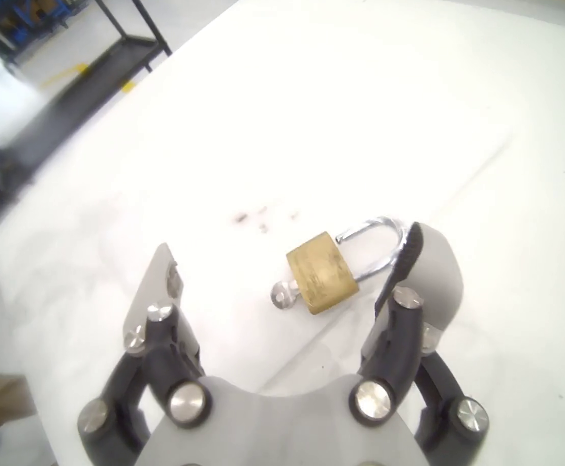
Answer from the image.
<question>Quick sanity check: the surface at (475, 346) more than 0.2 m out from the camera? Write 1 for yes and 0 for no.</question>
<answer>0</answer>
<question>Compute the depth of the surface at (101, 88) in camera coordinates. A rough figure will do.</question>
<answer>around 0.90 m</answer>
<question>Compute the depth of the surface at (272, 145) in camera coordinates. A rough figure will do.</question>
<answer>around 0.23 m</answer>
<question>Looking at this photo, is the surface at (254, 374) farther from the camera than the surface at (483, 39)? Write 1 for yes and 0 for no.</question>
<answer>0</answer>
